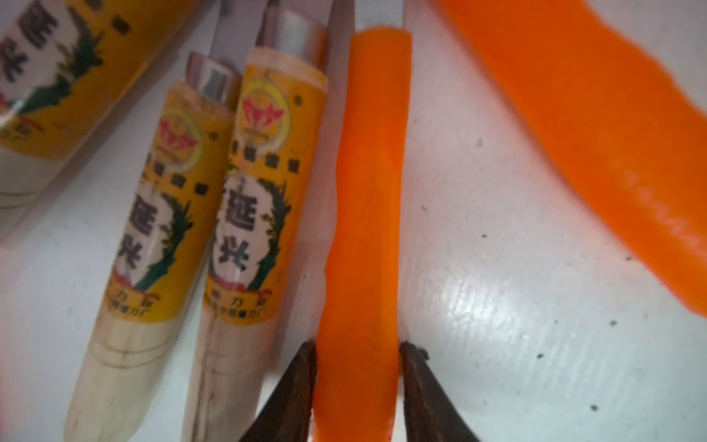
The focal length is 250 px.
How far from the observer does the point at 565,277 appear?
0.270ft

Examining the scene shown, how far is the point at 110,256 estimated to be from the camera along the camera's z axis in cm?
9.4

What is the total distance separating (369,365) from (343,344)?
11 millimetres

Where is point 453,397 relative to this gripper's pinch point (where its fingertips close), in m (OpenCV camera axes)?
(0.039, 0.015, 0.001)

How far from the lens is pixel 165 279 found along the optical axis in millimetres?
73

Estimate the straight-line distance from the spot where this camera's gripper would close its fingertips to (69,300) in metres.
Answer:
0.116

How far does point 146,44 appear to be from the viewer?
0.214 feet

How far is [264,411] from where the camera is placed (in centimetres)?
6.4

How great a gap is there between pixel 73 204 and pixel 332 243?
3.76 inches

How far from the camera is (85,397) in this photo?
0.271 ft

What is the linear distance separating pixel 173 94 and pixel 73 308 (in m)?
0.101

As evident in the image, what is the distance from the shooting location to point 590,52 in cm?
6.1

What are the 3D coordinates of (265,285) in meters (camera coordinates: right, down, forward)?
(-0.025, 0.018, 0.070)

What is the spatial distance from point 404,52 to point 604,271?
0.091m

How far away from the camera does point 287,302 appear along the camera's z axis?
0.304ft

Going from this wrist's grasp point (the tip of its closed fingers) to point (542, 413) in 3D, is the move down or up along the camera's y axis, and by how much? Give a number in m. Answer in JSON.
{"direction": "down", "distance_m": 0.020}

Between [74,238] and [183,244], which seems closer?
[183,244]

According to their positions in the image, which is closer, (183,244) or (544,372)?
(183,244)

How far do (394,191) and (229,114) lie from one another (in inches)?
1.91

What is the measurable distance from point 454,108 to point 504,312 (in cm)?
6.8

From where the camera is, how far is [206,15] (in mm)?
74

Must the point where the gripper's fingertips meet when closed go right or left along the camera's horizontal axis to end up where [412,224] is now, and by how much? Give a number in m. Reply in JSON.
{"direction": "right", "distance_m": 0.020}

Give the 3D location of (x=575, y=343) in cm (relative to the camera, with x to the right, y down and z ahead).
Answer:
(7.8, 4.2, 8.7)

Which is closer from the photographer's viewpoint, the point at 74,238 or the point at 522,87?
the point at 522,87

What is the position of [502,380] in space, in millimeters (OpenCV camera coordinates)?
(56, 58, 93)
